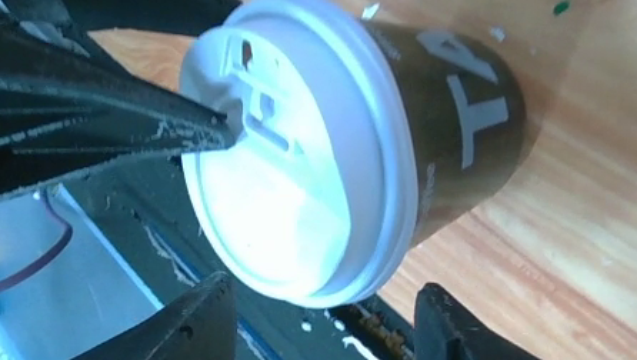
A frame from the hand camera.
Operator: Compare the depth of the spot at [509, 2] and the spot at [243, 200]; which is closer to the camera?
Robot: The spot at [243, 200]
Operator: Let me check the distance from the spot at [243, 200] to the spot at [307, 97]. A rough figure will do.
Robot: 5 cm
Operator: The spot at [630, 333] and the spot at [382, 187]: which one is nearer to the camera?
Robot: The spot at [382, 187]
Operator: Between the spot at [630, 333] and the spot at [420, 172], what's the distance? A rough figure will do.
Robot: 11 cm
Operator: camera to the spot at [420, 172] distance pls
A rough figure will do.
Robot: 16 cm
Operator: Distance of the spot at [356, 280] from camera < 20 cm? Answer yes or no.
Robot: Yes
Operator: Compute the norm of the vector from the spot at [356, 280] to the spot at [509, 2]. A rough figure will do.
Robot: 12 cm
